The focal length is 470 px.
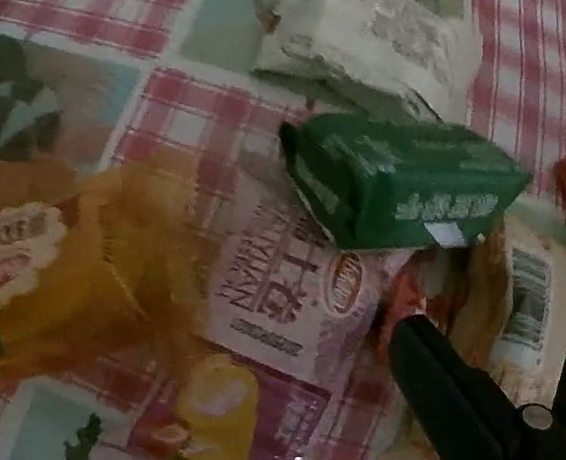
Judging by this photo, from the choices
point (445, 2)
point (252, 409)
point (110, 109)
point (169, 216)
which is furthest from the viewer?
point (445, 2)

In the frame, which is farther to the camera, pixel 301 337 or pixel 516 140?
pixel 516 140

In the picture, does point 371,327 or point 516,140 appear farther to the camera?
point 516,140

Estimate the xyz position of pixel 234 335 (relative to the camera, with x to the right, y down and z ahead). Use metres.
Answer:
(-0.012, 0.027, 0.117)

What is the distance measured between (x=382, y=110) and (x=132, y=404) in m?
0.140

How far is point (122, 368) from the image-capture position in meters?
0.145

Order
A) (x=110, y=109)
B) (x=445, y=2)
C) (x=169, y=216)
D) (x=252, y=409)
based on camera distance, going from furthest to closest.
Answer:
(x=445, y=2), (x=110, y=109), (x=169, y=216), (x=252, y=409)

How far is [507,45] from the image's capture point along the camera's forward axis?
0.189 meters

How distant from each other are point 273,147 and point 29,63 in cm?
10.8

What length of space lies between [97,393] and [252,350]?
6.5 cm

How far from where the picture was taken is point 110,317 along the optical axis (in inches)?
4.63

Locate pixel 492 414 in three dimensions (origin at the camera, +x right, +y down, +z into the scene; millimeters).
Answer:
(41, 35, 77)

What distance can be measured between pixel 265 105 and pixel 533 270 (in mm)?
112

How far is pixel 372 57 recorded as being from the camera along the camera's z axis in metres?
0.159

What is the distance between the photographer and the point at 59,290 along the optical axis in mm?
105

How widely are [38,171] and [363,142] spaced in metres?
0.117

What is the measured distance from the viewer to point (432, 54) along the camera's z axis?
0.164m

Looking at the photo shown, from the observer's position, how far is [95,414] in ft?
0.460

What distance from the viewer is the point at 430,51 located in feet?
0.539

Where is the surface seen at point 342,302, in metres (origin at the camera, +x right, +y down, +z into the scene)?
(0.016, 0.019, 0.122)

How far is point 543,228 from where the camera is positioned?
172 mm

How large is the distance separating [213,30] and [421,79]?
8.5 centimetres
